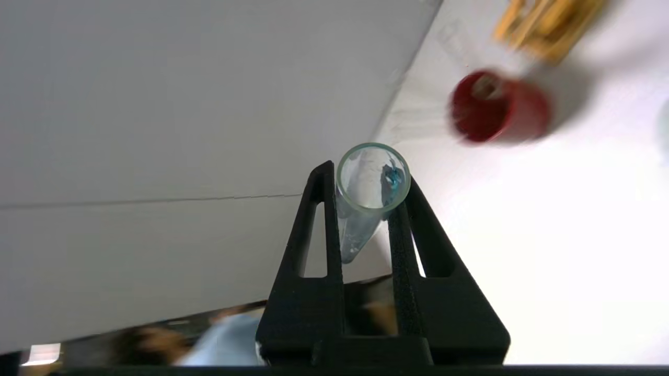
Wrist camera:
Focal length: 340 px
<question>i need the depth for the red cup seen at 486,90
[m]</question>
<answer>0.382 meters</answer>
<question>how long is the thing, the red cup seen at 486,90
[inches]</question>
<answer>4.1 inches</answer>
